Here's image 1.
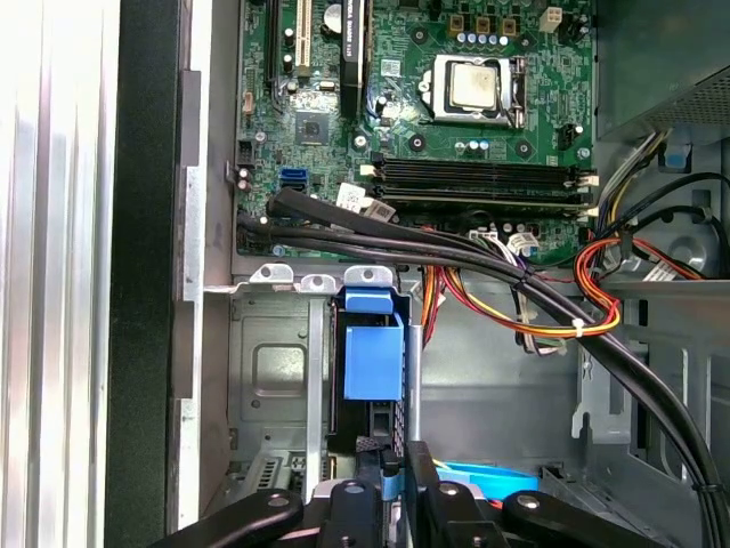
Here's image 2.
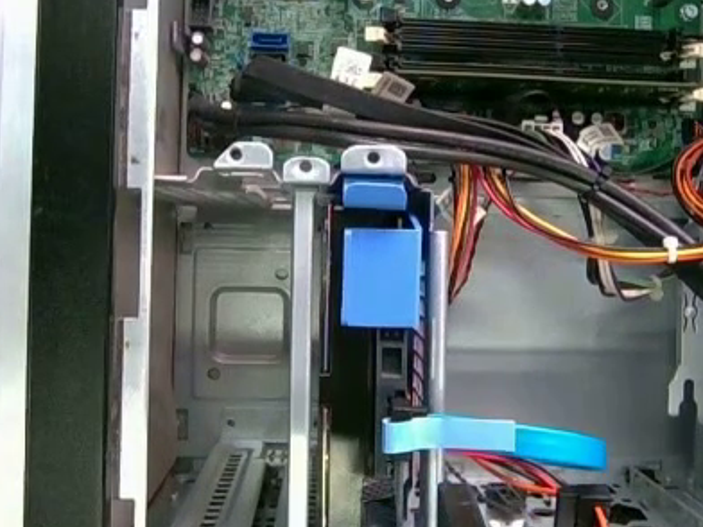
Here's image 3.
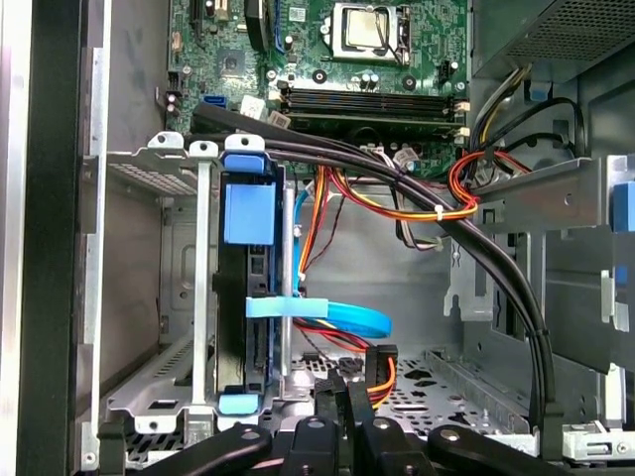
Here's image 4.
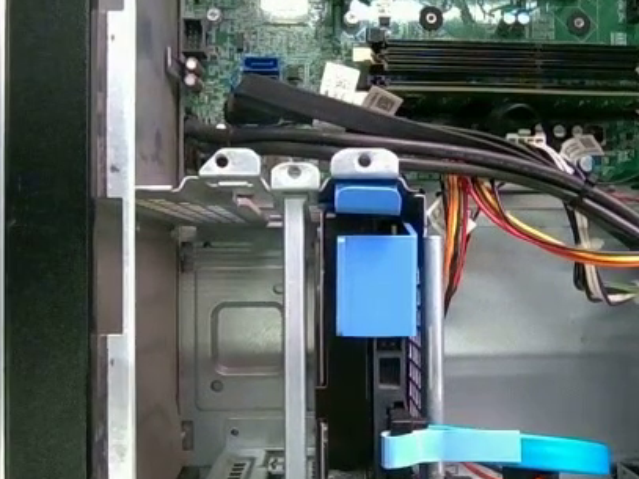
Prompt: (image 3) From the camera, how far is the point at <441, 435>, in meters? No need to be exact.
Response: Its depth is about 0.10 m.

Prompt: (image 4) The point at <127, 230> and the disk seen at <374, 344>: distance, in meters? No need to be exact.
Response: I'd say 0.07 m.

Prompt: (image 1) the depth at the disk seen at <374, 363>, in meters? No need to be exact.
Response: 0.16 m from the camera.

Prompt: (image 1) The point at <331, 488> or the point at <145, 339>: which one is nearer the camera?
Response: Closer: the point at <331, 488>

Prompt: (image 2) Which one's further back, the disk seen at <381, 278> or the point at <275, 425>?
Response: I think the point at <275, 425>.

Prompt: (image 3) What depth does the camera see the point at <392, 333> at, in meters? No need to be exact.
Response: Close to 0.33 m.

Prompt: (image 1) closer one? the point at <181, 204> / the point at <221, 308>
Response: It's the point at <181, 204>.

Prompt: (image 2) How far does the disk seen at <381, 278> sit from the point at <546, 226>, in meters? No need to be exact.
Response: roughly 0.10 m

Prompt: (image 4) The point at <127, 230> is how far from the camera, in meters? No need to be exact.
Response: Approximately 0.15 m.

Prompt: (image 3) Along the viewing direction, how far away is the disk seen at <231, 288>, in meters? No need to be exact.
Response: Depth: 0.18 m.

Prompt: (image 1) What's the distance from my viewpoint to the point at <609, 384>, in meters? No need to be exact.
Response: Estimated at 0.27 m.

